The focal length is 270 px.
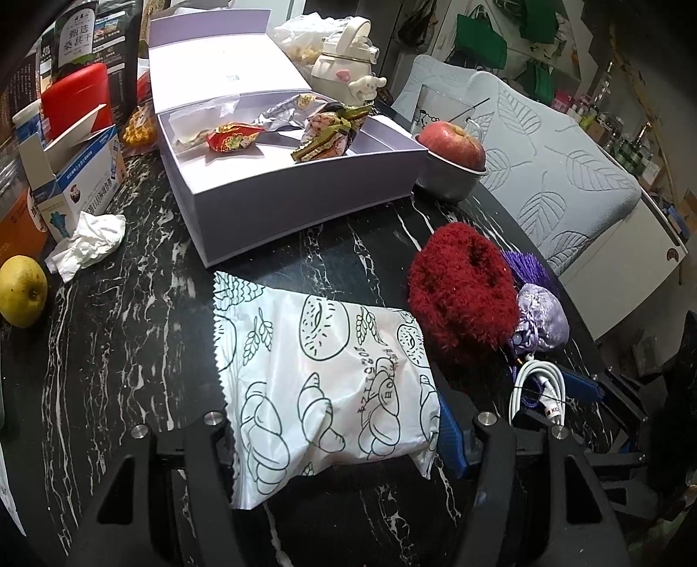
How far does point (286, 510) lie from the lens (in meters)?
0.094

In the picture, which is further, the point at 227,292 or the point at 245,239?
the point at 245,239

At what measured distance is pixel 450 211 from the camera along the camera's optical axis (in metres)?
0.275

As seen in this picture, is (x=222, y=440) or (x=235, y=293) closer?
(x=222, y=440)

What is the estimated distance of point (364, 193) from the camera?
0.719 feet

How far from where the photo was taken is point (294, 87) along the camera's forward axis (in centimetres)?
28.9

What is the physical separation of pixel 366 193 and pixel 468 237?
9.7 centimetres

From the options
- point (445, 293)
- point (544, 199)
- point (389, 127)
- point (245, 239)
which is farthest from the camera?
point (544, 199)

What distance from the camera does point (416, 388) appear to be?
0.090 metres

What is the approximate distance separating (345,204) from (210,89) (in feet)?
0.826

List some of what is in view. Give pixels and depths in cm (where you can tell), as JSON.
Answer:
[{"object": "open lilac box", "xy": [296, 196], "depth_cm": 17.4}, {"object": "yellow fruit", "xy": [22, 290]}, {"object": "white bread packet", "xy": [323, 375], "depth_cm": 7.7}, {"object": "crumpled tissue", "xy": [87, 244]}]

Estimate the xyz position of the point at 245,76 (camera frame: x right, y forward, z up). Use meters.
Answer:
(-0.140, 0.257, 0.302)

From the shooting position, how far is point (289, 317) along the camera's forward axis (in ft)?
0.299

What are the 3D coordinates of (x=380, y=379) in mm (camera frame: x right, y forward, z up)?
(10, 82, -27)

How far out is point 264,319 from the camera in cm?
9.2

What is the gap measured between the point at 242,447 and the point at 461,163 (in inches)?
11.08

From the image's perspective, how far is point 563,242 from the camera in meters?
0.338
